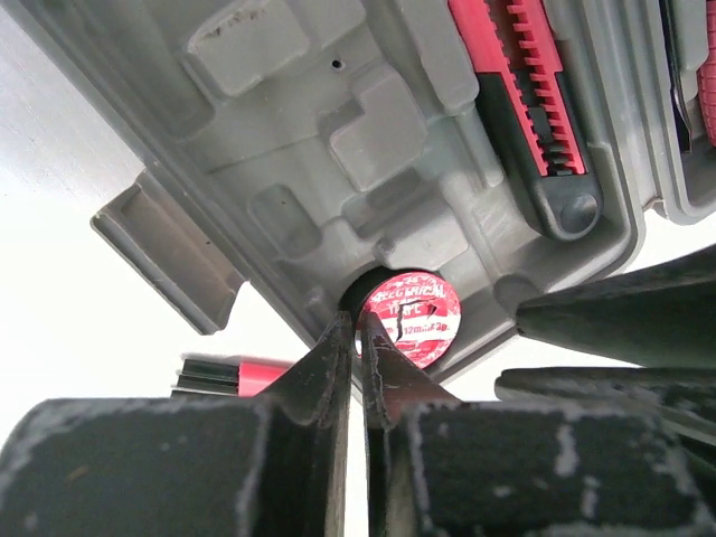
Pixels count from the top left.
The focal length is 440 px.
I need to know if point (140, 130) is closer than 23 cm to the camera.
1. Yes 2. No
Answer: 1
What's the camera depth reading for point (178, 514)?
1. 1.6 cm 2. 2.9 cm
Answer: 2
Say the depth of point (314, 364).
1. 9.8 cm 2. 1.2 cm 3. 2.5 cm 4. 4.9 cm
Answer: 1
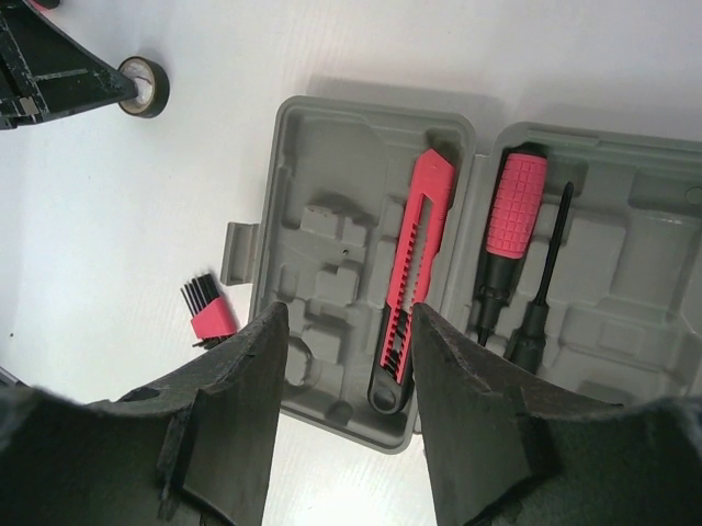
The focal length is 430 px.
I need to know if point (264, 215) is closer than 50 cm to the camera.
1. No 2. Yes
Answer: 2
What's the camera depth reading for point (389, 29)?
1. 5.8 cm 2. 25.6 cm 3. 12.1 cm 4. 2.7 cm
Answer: 2
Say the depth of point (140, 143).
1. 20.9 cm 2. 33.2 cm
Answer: 2
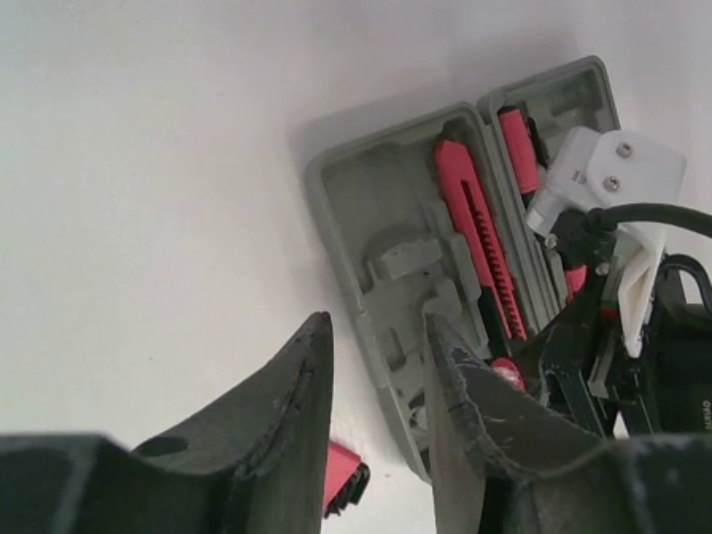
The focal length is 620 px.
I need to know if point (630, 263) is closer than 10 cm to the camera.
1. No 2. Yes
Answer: 1
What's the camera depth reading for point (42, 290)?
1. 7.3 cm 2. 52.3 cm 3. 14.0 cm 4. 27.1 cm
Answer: 4
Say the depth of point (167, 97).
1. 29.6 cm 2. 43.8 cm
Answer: 1
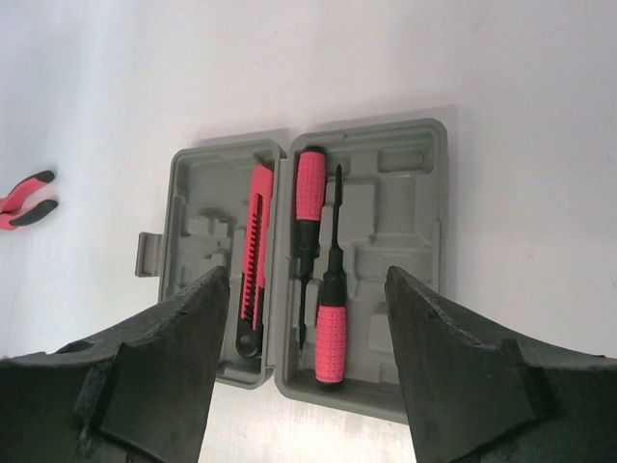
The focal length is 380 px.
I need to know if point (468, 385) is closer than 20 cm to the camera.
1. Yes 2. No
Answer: 1
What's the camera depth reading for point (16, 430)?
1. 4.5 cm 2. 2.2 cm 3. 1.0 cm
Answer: 1
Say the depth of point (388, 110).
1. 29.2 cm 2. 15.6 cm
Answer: 1
